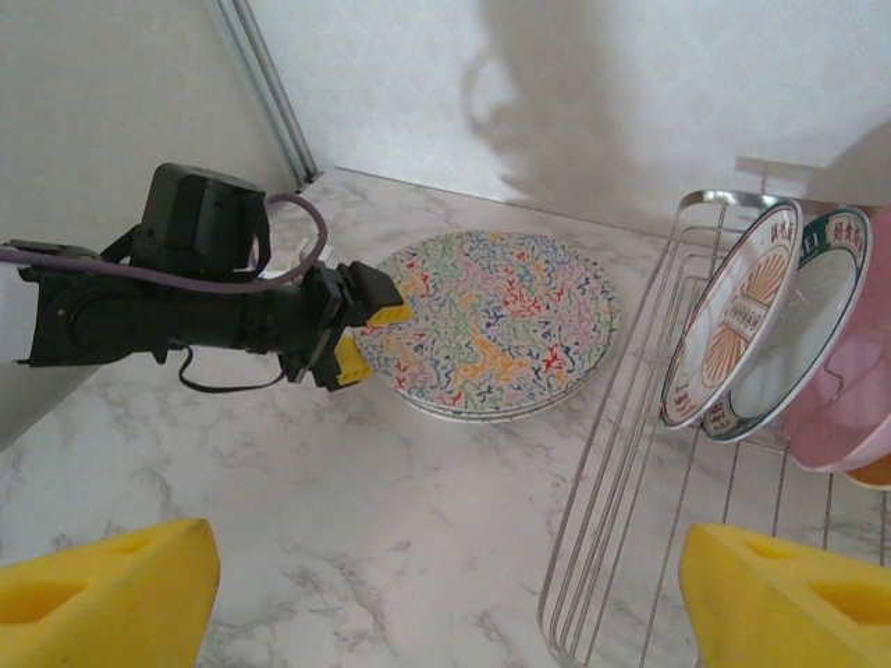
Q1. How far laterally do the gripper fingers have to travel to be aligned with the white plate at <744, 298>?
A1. Right by 22.1 cm

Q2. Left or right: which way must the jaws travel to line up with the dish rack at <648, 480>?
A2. Right

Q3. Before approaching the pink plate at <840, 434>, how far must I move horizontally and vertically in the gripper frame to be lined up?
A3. Right by 23.5 cm, then down by 11.7 cm

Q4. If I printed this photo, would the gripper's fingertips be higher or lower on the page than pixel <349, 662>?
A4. Higher

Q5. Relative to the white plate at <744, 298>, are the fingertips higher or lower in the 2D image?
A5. Lower

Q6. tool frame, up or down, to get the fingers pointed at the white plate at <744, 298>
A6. Down

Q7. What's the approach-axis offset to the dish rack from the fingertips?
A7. 27.9 cm

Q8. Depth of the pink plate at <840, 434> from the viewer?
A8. 32.7 cm

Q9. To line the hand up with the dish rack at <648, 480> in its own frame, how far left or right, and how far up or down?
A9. Right by 15.7 cm, then down by 21.1 cm

